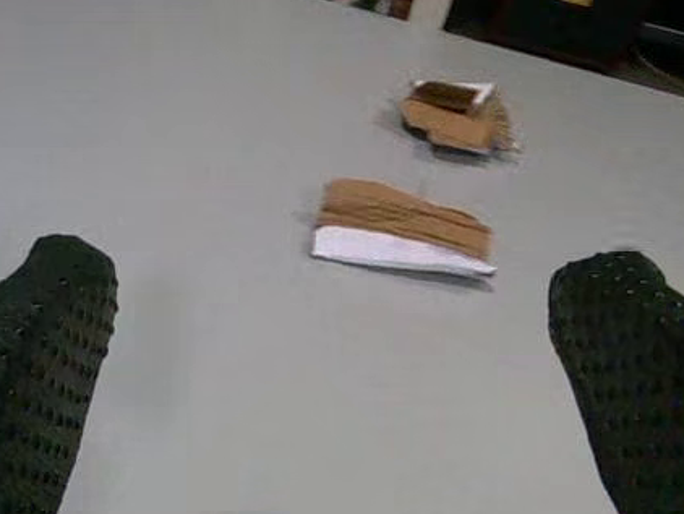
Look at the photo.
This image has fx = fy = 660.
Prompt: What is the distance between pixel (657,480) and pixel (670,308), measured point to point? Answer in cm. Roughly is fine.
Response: Roughly 2 cm.

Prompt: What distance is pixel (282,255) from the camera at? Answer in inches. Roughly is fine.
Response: About 12 in from the camera.

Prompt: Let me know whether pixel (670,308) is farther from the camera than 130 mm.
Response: no

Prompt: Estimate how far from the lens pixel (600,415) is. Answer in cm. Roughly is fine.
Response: I'd estimate 9 cm.

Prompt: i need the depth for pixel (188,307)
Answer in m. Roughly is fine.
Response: Maybe 0.27 m.

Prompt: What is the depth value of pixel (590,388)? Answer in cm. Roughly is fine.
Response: Around 10 cm.

